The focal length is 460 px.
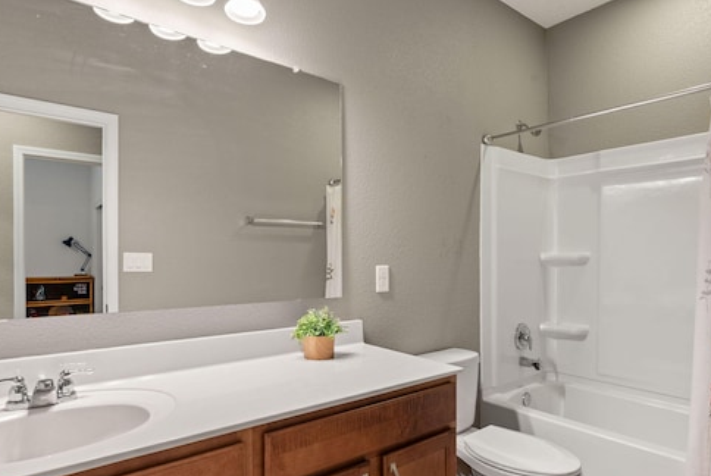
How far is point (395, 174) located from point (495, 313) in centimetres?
98

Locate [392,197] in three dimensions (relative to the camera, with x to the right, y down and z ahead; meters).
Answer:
(0.17, -0.18, 2.12)

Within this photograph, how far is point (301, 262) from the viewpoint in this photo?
1828 millimetres

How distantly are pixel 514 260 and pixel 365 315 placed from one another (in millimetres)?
1113

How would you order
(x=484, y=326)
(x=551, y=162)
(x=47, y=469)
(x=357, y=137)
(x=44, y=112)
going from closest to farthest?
(x=47, y=469) → (x=44, y=112) → (x=357, y=137) → (x=484, y=326) → (x=551, y=162)

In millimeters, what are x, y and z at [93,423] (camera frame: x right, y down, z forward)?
(-663, 471, 1140)

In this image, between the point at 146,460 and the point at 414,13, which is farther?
the point at 414,13

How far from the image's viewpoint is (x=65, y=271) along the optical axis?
135 centimetres

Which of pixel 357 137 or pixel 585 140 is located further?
pixel 585 140

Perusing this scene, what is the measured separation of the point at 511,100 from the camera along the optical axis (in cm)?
277

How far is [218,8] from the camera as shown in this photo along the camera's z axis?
1.68 m

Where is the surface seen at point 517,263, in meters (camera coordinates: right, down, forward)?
(0.94, 0.15, 2.67)

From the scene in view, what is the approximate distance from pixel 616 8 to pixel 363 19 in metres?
1.67

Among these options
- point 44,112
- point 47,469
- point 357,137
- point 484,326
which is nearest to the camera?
point 47,469

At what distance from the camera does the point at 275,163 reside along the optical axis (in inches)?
70.3

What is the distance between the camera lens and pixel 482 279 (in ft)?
8.23

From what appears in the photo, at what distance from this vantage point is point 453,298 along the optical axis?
236cm

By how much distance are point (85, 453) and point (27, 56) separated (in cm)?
110

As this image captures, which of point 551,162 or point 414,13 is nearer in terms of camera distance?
point 414,13

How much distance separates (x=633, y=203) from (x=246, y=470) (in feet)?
8.16

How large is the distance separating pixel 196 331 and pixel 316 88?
1.05 meters

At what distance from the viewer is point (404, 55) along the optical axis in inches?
87.1

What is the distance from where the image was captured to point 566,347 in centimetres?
281
